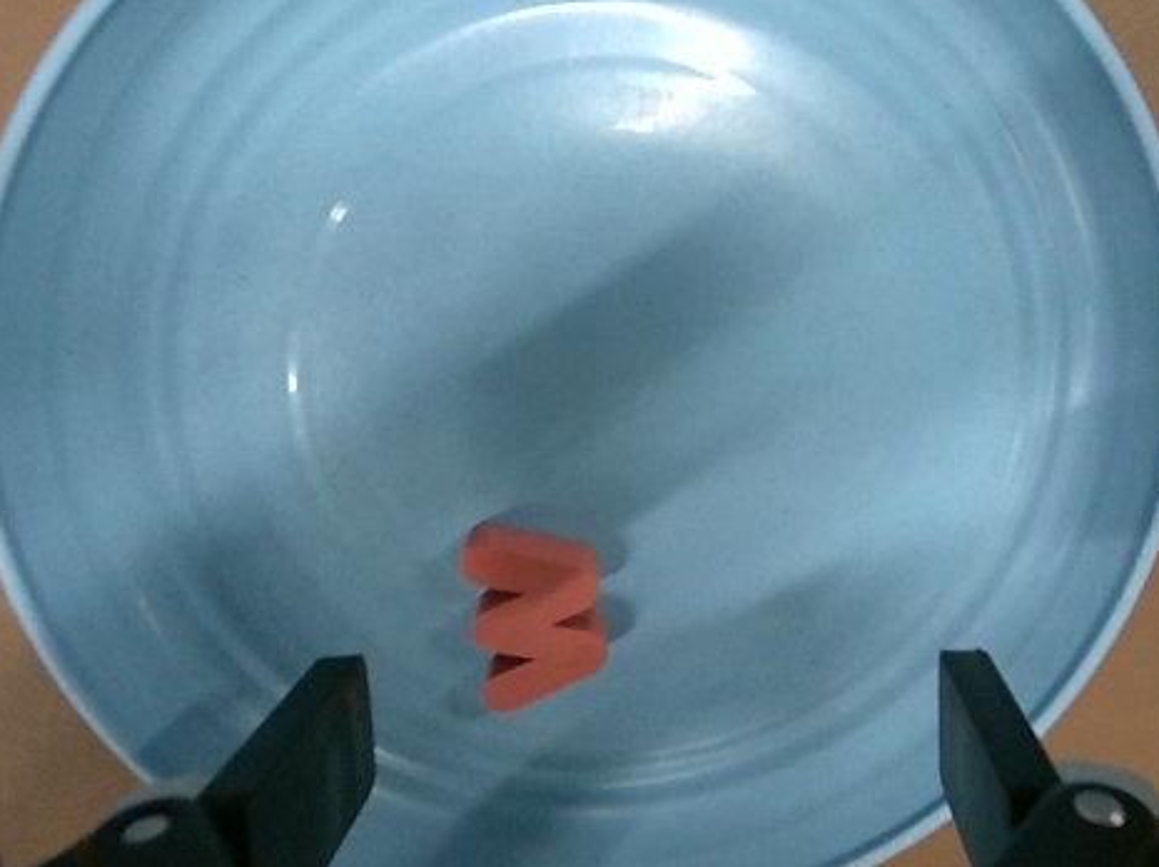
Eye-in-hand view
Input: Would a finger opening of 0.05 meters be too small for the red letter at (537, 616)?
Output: No.
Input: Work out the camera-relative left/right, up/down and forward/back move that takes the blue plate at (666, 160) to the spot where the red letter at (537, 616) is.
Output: 0.024 meters to the left / 0.082 meters down / 0.009 meters forward.
